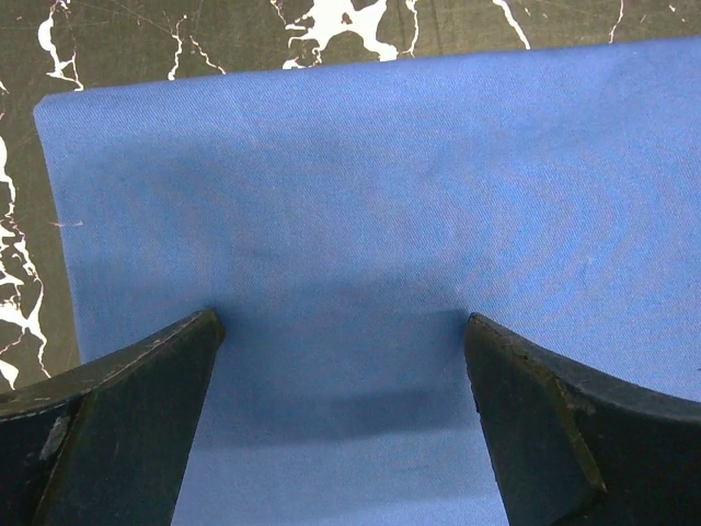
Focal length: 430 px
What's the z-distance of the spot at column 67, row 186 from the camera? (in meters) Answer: 0.145 meters
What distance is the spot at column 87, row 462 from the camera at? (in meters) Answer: 0.076 meters
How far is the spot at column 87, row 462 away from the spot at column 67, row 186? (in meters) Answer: 0.104 meters
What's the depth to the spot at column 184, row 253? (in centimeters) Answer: 14.7 centimeters
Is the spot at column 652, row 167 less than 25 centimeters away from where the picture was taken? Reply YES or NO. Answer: YES
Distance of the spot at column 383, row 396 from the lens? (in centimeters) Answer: 15.2 centimeters
